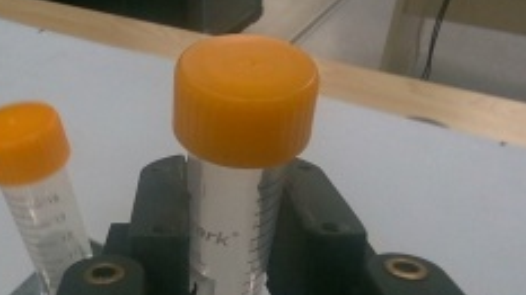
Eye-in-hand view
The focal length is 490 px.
### If the wrist camera were rolled a half turn about its viewing axis before the shot, which side of the orange-capped tube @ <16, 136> would the orange cap @ <247, 75> appear on, left or right?
left

### If the orange-capped tube had to be moved to sit on the centre marker, should it go left or right?
right

### Adding atmospheric haze in post, where far objects fade toward gray, which of the orange-capped tube or the orange cap @ <247, 75> would fade more toward gray?
the orange-capped tube

